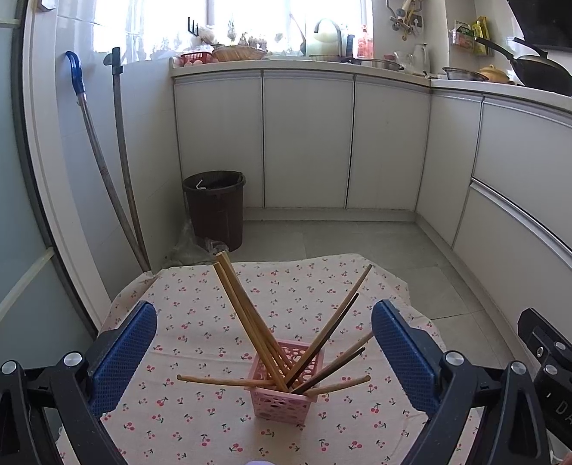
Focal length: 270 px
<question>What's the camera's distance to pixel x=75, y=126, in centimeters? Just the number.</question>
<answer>41.6</answer>
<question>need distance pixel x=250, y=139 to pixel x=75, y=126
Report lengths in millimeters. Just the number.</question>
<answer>793</answer>
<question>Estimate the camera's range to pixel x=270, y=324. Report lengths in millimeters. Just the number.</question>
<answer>436</answer>
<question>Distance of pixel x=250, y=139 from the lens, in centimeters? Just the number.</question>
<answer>112.3</answer>
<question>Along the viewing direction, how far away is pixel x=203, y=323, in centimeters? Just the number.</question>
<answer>43.2</answer>
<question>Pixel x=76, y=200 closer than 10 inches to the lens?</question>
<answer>No.</answer>
